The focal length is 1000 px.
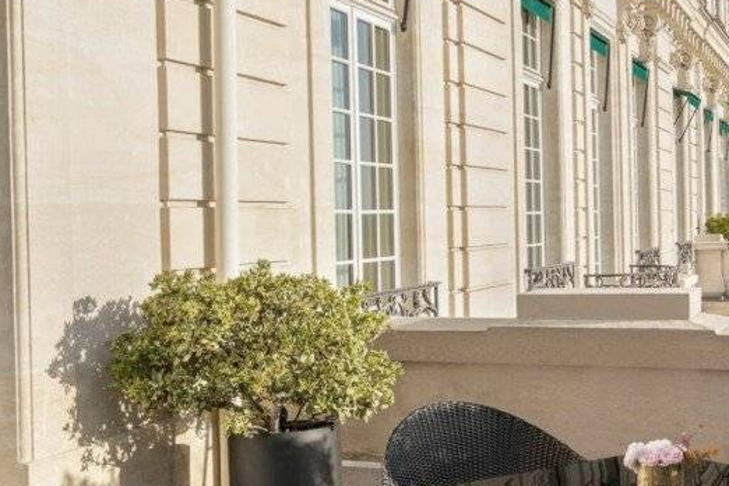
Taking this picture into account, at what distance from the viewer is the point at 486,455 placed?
376 centimetres

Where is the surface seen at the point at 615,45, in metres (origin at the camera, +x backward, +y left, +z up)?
(-14.23, -3.61, 2.85)

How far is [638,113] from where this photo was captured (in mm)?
16487

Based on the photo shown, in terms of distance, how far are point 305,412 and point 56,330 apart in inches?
47.1

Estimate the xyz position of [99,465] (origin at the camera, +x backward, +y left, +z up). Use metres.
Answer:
(-4.74, 1.23, -1.04)

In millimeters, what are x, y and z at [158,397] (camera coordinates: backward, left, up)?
(-4559, 923, -694)

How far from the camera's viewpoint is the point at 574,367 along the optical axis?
4926mm

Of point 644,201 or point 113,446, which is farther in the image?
point 644,201

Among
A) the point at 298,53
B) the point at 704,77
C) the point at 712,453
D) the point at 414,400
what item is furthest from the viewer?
the point at 704,77

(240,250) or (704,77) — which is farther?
(704,77)

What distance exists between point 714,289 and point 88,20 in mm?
15117

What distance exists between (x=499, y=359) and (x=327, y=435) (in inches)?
38.7

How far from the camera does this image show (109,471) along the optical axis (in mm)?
4798

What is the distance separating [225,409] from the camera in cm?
477

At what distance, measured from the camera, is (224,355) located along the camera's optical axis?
452 centimetres

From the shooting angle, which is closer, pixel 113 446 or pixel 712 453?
pixel 712 453

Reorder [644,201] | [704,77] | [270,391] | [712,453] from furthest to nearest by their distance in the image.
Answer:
[704,77] → [644,201] → [270,391] → [712,453]

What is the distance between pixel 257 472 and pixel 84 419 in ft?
2.73

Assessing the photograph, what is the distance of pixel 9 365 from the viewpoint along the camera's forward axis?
4345mm

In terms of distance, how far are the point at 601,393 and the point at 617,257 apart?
10.0 metres

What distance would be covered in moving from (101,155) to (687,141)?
59.4 feet

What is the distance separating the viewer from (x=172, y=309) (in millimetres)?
4611

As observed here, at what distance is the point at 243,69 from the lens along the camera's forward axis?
5.70m
